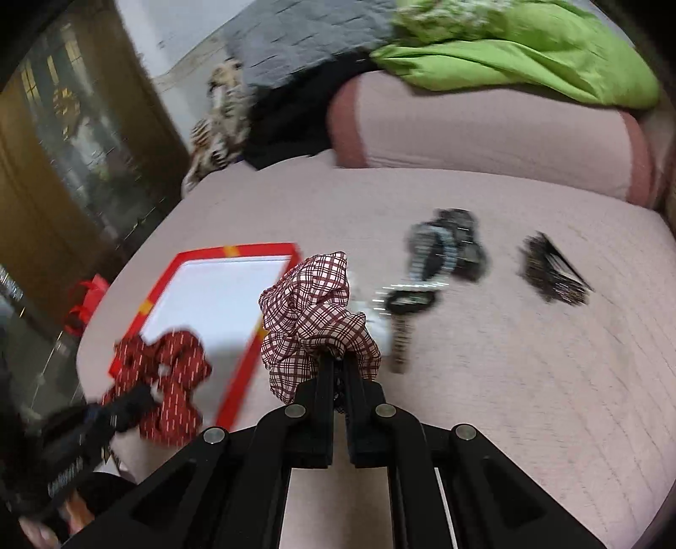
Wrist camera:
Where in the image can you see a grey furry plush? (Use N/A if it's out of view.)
N/A

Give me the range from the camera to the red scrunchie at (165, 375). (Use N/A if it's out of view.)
roughly 15.3 centimetres

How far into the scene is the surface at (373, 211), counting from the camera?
roughly 39.3 centimetres

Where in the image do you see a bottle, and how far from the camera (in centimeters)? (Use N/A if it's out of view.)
N/A

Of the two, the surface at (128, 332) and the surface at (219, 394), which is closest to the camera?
the surface at (219, 394)

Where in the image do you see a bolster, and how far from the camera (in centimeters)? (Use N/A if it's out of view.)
(485, 126), 35.2 centimetres

